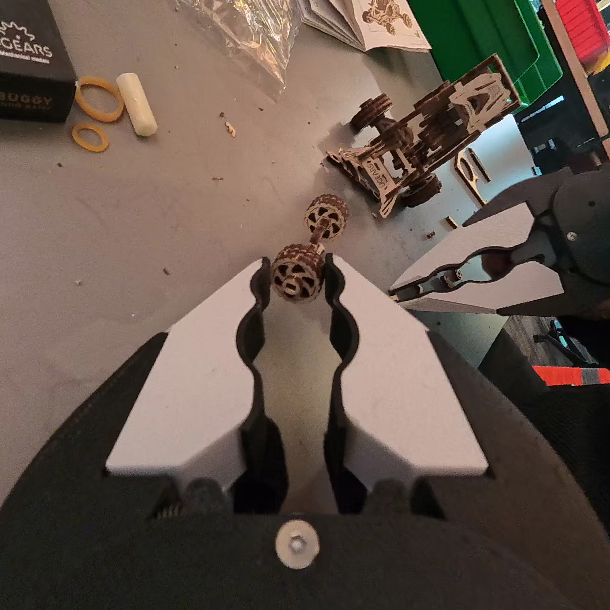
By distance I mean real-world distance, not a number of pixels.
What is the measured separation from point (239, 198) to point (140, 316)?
8.6 centimetres

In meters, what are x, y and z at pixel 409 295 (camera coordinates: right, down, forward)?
(0.081, -0.007, 0.277)

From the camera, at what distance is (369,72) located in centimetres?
34.2

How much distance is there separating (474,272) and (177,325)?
359mm

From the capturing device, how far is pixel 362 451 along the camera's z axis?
0.07 m

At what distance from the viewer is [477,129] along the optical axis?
0.778 ft

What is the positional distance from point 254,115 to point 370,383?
0.653ft

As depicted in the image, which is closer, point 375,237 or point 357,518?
point 357,518

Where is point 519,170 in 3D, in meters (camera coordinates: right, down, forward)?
(0.382, -0.240, 0.634)

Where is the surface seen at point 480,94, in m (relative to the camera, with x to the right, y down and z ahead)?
(0.115, -0.137, 0.231)

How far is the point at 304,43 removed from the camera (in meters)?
0.28

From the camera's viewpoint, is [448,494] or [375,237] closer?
[448,494]

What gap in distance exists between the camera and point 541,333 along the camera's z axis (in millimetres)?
2617

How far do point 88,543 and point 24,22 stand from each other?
0.528 ft

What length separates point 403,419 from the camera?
72 millimetres

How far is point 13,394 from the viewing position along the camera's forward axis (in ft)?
0.36

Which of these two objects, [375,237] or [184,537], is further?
[375,237]

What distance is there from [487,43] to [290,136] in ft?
1.23

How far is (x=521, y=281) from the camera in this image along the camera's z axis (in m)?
0.23

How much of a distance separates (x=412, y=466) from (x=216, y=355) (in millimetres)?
49

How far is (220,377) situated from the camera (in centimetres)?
8.1
